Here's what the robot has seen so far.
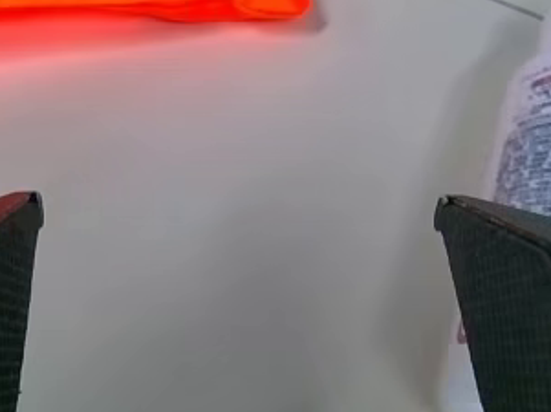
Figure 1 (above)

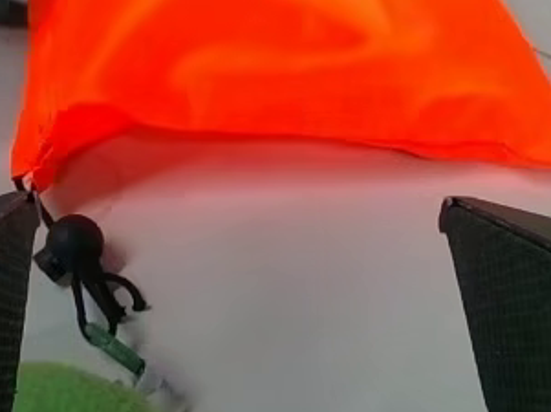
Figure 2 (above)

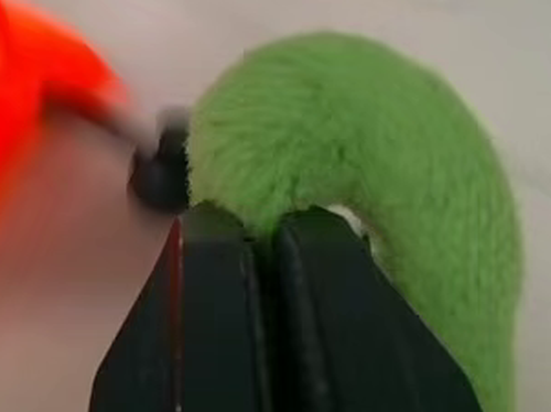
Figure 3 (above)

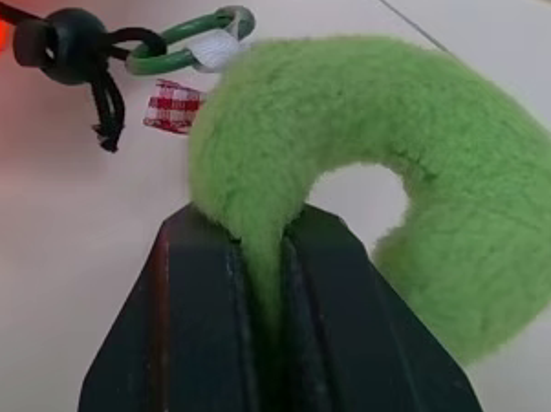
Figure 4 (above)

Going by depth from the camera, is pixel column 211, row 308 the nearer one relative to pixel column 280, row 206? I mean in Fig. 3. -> Yes.
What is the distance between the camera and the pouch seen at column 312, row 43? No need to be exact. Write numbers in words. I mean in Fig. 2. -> Twenty-five centimetres.
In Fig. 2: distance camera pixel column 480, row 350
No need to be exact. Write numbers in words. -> Ten centimetres.
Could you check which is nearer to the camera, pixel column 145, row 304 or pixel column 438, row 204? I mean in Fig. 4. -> Pixel column 145, row 304.
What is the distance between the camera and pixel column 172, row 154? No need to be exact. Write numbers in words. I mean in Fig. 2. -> Twenty-five centimetres.
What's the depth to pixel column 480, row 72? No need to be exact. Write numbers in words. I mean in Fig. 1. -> Twenty-five centimetres.
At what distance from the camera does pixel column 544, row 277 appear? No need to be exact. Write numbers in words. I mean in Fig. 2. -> Eight centimetres.
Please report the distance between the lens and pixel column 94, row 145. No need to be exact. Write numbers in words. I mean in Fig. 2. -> Twenty-five centimetres.
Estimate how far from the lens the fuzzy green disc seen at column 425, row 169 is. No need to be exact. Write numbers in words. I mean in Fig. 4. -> Ten centimetres.
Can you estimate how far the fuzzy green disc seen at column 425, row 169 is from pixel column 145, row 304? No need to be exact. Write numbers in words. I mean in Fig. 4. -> Four centimetres.
